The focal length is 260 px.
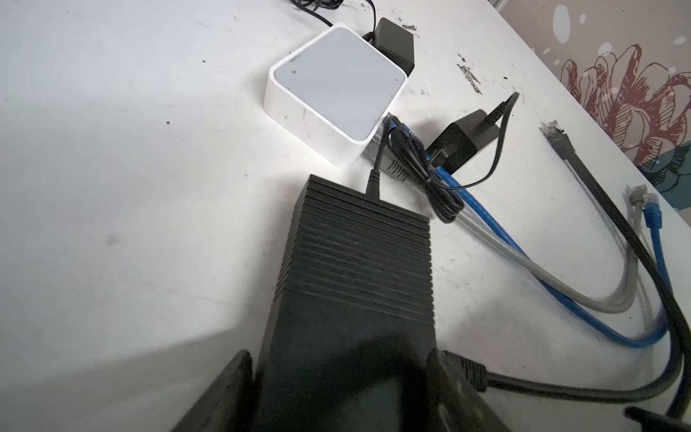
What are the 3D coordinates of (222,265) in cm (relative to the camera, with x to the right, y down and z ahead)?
(-5.2, 1.9, 10.7)

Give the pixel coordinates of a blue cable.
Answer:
(450, 184)

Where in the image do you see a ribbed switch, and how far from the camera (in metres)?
(353, 260), 0.103 metres

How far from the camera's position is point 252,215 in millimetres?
121

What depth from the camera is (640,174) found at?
1.350 feet

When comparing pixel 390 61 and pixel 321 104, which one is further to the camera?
pixel 390 61

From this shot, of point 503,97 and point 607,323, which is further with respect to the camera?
point 503,97

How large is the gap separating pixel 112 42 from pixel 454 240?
0.223 m

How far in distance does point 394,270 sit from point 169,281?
3.49 inches

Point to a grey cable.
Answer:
(529,263)

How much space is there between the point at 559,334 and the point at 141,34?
0.308 metres

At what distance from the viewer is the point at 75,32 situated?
125 millimetres

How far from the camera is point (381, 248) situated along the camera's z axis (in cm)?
11.1

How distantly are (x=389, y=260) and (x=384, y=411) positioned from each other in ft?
0.162

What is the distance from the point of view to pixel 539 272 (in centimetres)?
18.8

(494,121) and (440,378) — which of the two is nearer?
(440,378)

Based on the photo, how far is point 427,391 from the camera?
0.306 ft

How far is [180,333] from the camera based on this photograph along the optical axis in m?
0.092

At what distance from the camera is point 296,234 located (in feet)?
0.320

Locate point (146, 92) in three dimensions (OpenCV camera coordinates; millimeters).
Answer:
(-101, -58, 126)
